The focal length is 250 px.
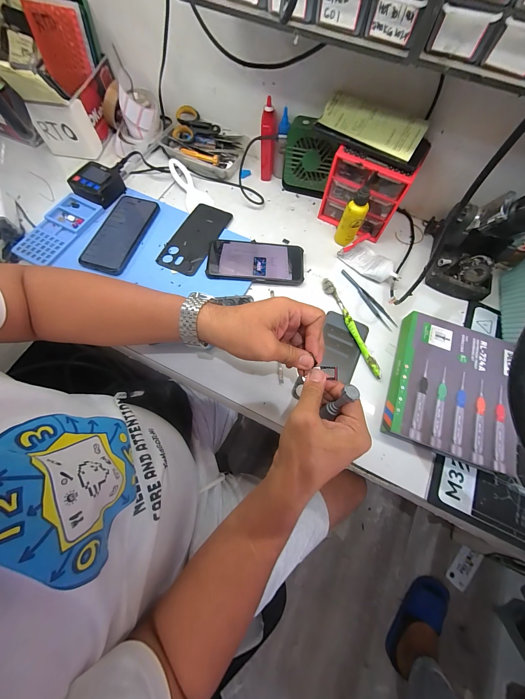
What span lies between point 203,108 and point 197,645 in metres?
0.818

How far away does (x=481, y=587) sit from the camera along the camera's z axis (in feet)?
3.148

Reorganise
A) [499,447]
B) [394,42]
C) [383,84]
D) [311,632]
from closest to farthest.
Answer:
1. [394,42]
2. [499,447]
3. [383,84]
4. [311,632]

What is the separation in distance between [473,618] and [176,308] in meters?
1.508

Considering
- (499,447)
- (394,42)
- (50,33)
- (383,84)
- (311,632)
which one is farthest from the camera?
(311,632)

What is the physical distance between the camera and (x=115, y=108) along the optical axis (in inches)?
20.21

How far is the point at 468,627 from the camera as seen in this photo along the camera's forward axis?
0.938 metres

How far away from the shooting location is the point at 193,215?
0.473 metres

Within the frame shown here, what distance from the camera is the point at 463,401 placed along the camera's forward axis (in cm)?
34.7

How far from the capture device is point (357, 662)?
868mm

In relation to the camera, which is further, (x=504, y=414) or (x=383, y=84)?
(x=383, y=84)

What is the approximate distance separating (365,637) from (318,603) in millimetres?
183

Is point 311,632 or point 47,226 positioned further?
point 311,632

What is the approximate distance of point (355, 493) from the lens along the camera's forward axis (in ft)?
1.697

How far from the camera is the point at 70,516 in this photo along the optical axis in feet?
0.626

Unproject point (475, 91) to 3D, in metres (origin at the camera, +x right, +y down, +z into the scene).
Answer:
(0.288, -0.348, 0.343)

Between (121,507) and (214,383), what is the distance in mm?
177

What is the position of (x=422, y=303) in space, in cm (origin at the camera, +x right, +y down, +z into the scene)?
(27.4, -7.9, 43.7)

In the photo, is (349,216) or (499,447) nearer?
(499,447)

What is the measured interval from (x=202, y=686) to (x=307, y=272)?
0.523m

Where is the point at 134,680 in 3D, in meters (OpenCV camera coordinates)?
(-0.106, 0.273, 0.209)

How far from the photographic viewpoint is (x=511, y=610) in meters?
0.902

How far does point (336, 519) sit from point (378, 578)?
746 millimetres
